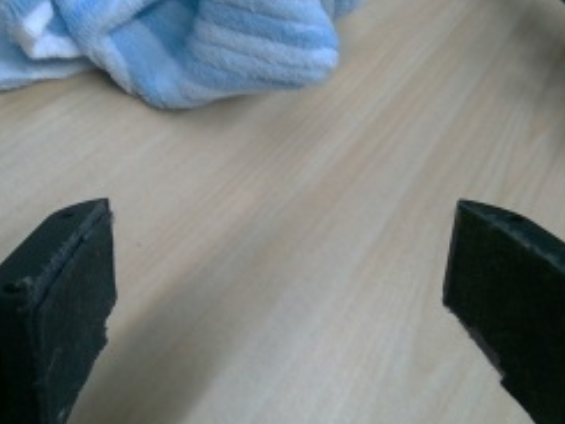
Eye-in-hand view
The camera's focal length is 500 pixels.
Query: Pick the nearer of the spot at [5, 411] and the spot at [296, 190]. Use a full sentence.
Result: Depth-wise, of the spot at [5, 411] and the spot at [296, 190], the nearer is the spot at [5, 411].
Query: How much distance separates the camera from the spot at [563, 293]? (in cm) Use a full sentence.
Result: In this image, the depth of the spot at [563, 293] is roughly 7.5 centimetres.
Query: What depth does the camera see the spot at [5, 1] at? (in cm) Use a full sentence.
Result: The z-distance from the camera to the spot at [5, 1] is 13.3 centimetres.
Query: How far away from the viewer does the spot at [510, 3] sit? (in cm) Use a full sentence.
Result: From the viewpoint of this photo, the spot at [510, 3] is 34.0 centimetres away.
